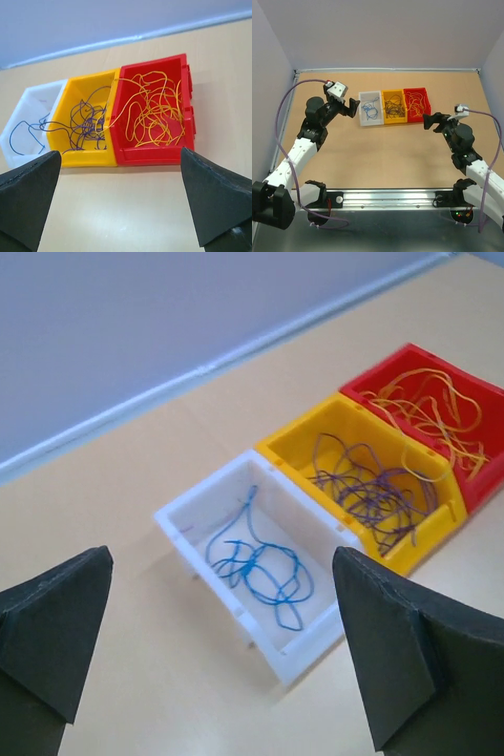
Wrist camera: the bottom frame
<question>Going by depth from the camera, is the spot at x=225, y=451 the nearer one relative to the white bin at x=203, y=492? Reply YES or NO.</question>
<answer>NO</answer>
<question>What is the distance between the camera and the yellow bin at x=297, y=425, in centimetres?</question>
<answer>~42.3 centimeters</answer>
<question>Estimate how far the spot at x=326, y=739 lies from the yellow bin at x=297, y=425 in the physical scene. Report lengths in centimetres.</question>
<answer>~28.6 centimeters</answer>
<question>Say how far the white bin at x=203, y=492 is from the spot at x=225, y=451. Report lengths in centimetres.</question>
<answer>~14.3 centimeters</answer>
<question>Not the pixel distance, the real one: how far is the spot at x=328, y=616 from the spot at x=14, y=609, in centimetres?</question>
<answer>~28.0 centimeters</answer>
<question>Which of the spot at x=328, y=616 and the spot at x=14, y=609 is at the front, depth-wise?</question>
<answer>the spot at x=14, y=609</answer>
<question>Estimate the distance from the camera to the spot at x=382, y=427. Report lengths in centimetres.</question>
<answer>~41.7 centimeters</answer>
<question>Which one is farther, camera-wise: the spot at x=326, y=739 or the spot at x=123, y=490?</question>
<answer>the spot at x=123, y=490</answer>
